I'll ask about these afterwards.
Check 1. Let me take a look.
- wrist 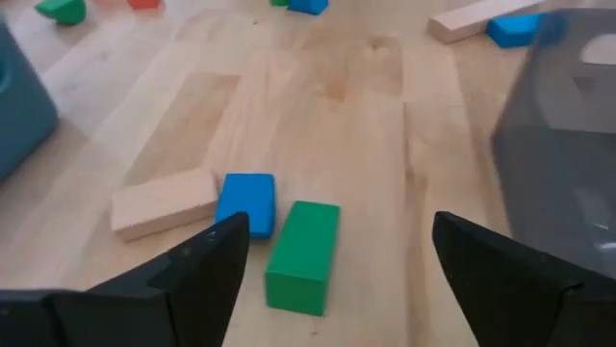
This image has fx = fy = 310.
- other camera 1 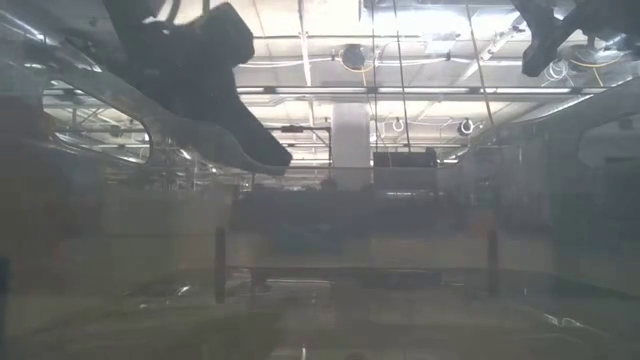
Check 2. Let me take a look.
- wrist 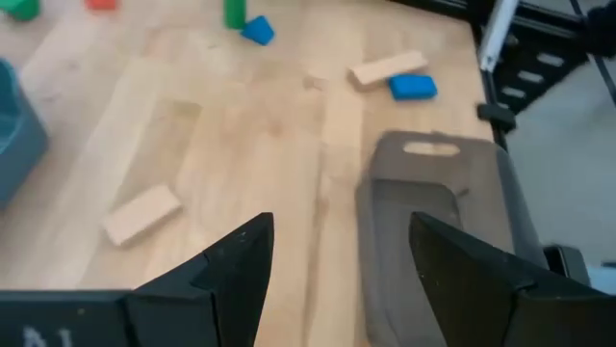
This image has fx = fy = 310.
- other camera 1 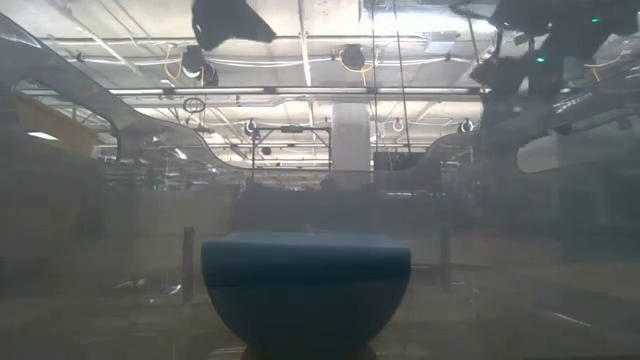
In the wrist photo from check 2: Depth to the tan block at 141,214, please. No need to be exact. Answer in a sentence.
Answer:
The estimated depth of the tan block at 141,214 from the camera is 272 mm.
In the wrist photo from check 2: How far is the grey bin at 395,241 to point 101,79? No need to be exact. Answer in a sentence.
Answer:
The Euclidean distance from the grey bin at 395,241 to point 101,79 measures 364 mm.
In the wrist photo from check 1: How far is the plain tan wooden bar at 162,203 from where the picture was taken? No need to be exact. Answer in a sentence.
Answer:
Seen from the camera, the plain tan wooden bar at 162,203 lies at a depth of 180 mm.
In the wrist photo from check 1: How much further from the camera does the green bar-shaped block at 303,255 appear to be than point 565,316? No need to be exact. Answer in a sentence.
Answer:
The additional distance from the camera to the green bar-shaped block at 303,255, beyond point 565,316, is 93 mm.
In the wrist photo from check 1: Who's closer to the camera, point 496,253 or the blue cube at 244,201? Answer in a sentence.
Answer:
Comparing how far point 496,253 and the blue cube at 244,201 are from the camera, the nearer is point 496,253.
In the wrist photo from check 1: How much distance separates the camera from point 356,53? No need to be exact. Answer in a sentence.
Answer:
From where the picture was taken, point 356,53 is about 293 mm away.
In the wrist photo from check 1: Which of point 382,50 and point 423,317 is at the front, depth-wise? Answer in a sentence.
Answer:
When point 382,50 and point 423,317 are compared by distance to the camera, the closer is point 423,317.
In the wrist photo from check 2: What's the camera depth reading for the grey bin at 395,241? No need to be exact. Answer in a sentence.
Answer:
The scene depth at the grey bin at 395,241 is 322 mm.
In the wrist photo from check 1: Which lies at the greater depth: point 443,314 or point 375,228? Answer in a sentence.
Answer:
From the camera's viewpoint, the farther of point 443,314 and point 375,228 is point 375,228.
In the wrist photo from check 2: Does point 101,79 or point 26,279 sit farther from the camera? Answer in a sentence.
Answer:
Between point 26,279 and point 101,79, the one that lies farther from the camera is point 101,79.
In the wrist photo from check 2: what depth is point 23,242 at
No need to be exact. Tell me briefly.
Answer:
The distance from the camera to point 23,242 is 257 mm.
